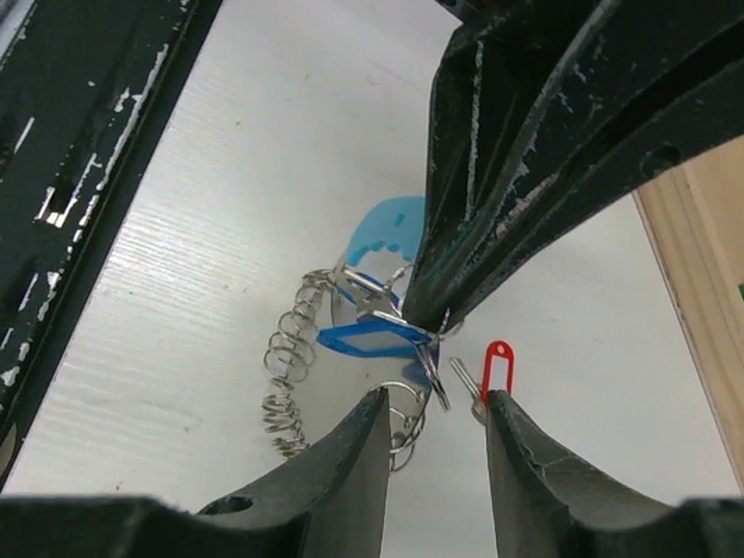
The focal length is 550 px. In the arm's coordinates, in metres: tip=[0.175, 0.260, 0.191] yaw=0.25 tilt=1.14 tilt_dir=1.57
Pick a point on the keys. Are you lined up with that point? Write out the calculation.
Keys: at (460, 376)
Going straight down, the gripper lands at: (282, 420)
Offset right in the image: about 0.113 m
Offset up in the image: about 0.031 m
Image right, in the arm's axes = (cos(yaw), sin(yaw)) = (cos(0.25), sin(0.25)) = (0.969, 0.247)
Image up, in the arm's axes = (-sin(yaw), cos(yaw)) = (-0.247, 0.969)
Move = offset right * image right + offset up * image up = 0.113 * (0.969, 0.247) + 0.031 * (-0.247, 0.969) = (0.102, 0.058) m
Goal = tip + move = (0.175, 0.260) + (0.102, 0.058) = (0.277, 0.318) m
Distance to move = sqrt(0.102^2 + 0.058^2) = 0.117 m
Lined up (within 0.02 m)? 0.117 >= 0.02, so no
